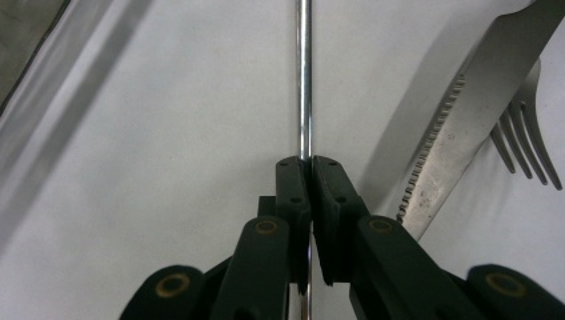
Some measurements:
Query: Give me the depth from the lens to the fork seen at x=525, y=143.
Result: 11.1 cm
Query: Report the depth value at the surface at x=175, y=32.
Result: 11.0 cm
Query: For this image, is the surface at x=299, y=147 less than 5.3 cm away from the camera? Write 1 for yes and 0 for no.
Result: 0
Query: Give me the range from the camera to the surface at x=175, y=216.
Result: 10.9 cm
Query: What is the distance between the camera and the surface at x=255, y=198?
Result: 11.0 cm
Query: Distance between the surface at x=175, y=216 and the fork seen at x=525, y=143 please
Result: 13.8 cm
